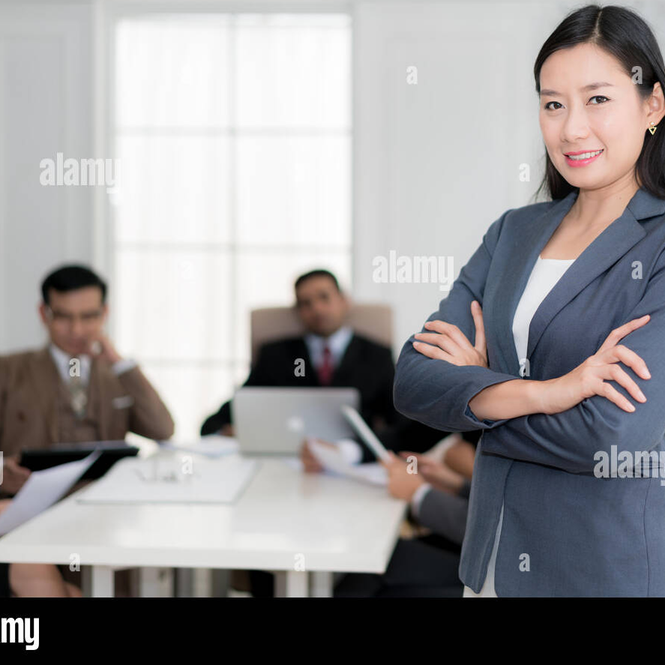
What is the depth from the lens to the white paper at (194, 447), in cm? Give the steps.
Opposite edges: (160, 446), (239, 446)
Real span parallel to the image plane ≈ 22.4 cm
Span in pixels = 239 − 160 = 79 px
Focal length ≈ 860 px
Distance from the camera = focal length × real span / span in pixels = 860 × 22.4 / 79 = 243.8 cm
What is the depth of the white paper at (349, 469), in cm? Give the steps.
Opposite edges: (310, 451), (387, 482)
Real span parallel to the image plane ≈ 21.2 cm
Span in pixels = √((387 − 310)² + (482 − 451)²) = 83 px
Distance from the camera = focal length × real span / span in pixels = 860 × 21.2 / 83 = 219.7 cm
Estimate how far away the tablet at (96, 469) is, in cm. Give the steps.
Opposite edges: (20, 464), (139, 450)
Real span parallel to the image plane ≈ 28.6 cm
Span in pixels = √((139 − 20)² + (464 − 450)²) = 120 px
Distance from the camera = focal length × real span / span in pixels = 860 × 28.6 / 120 = 205.0 cm
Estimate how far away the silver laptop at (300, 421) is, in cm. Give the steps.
Opposite edges: (231, 404), (358, 403)
Real span parallel to the image plane ≈ 35.2 cm
Span in pixels = √((358 − 231)² + (404 − 403)²) = 127 px
Distance from the camera = focal length × real span / span in pixels = 860 × 35.2 / 127 = 238.4 cm
